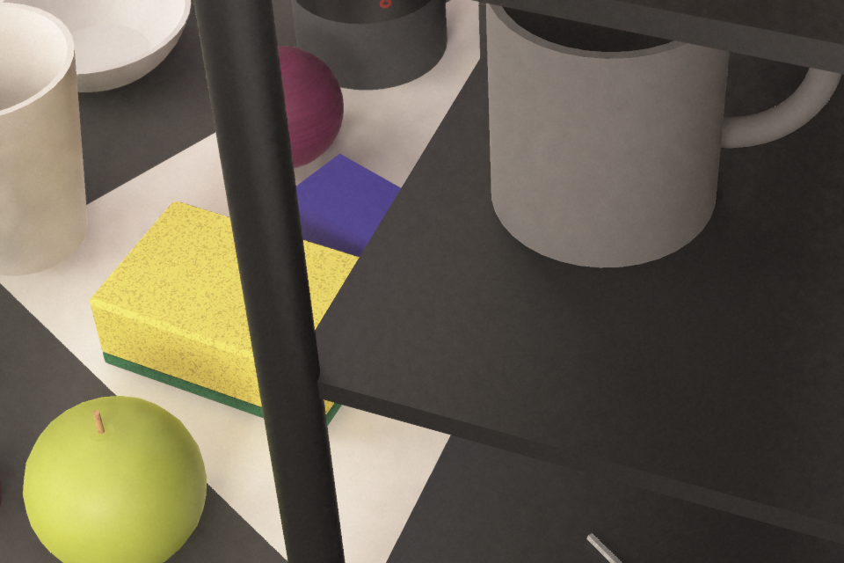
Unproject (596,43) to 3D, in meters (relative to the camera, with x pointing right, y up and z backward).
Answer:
(0.056, 0.076, -0.571)

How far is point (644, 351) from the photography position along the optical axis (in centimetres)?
52.0

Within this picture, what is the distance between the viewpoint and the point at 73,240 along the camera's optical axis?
0.794 metres

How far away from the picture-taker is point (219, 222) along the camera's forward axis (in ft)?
2.469

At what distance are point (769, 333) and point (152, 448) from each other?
0.235 meters

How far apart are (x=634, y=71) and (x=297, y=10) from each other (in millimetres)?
397

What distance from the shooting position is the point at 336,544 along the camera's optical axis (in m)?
0.571

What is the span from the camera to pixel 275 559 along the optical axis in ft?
2.208

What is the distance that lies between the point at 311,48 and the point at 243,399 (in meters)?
0.221

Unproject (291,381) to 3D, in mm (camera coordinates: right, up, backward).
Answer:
(-37, -29, -509)

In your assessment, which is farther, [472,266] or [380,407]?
[472,266]

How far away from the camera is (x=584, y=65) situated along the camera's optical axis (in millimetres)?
492

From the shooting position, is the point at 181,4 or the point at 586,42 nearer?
the point at 586,42

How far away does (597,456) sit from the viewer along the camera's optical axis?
0.493 metres

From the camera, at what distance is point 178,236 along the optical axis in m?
0.748

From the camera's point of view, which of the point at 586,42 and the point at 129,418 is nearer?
the point at 586,42

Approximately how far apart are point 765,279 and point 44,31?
14.43 inches
